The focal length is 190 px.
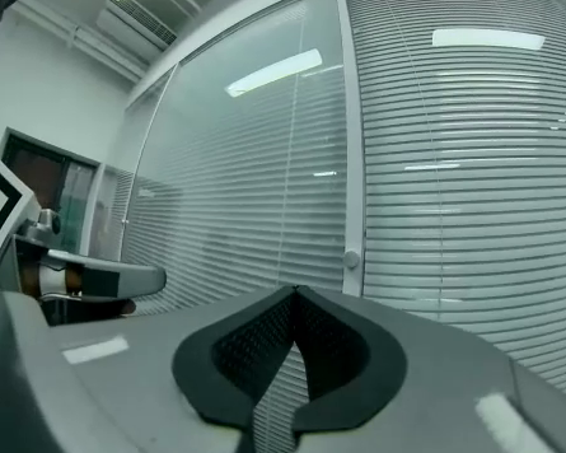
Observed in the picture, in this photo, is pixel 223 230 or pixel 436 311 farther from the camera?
pixel 223 230

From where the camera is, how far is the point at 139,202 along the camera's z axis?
2.825 ft

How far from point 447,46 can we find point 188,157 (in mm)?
907

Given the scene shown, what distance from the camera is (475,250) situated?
24.3 centimetres

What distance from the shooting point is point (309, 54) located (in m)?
0.460

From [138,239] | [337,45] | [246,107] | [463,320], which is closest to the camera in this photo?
[463,320]

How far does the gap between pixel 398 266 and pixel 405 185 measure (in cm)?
15.5

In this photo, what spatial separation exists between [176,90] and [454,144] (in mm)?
1300

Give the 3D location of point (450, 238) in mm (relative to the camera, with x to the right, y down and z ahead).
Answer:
(293, 31, 269)

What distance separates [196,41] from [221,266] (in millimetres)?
1471

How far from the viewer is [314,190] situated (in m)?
0.423

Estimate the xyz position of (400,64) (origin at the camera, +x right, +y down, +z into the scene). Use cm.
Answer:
(28.2, -39.0, 31.6)

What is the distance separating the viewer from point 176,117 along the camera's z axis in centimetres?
80.1

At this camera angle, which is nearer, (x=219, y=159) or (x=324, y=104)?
(x=324, y=104)

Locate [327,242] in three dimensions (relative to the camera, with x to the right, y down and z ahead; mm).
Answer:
(93, 35, 398)

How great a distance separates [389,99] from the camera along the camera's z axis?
334 millimetres

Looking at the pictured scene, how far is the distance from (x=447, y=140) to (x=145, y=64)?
9.352 ft

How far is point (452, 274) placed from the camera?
26.3 centimetres

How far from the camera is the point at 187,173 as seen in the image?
26.56 inches

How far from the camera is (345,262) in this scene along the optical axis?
1.128 feet

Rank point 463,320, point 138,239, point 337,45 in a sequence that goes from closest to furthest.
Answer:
1. point 463,320
2. point 337,45
3. point 138,239

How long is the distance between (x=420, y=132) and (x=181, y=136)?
877mm

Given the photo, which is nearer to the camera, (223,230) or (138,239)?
(223,230)
